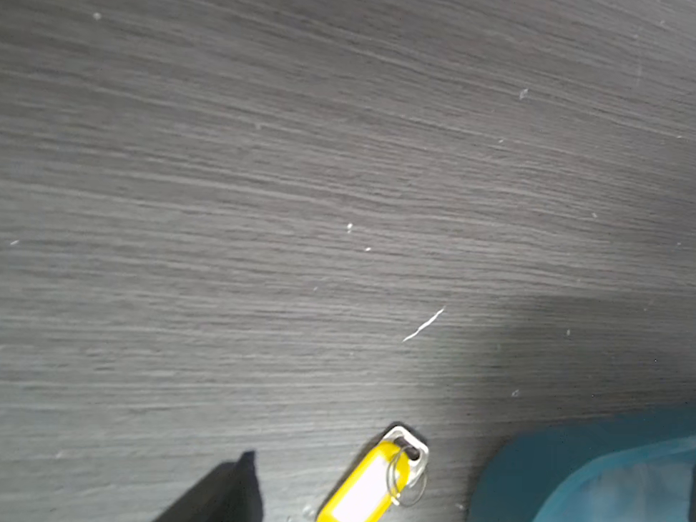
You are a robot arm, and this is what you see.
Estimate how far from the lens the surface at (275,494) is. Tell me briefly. Close to 22.5 cm.
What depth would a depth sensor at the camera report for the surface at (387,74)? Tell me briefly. Approximately 22.8 cm.
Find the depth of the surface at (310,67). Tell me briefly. 22.2 cm or so.
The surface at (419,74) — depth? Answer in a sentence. The depth is 23.1 cm.
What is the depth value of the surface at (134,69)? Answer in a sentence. I'd say 21.1 cm.
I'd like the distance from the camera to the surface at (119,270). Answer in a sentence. I'd say 21.2 cm.
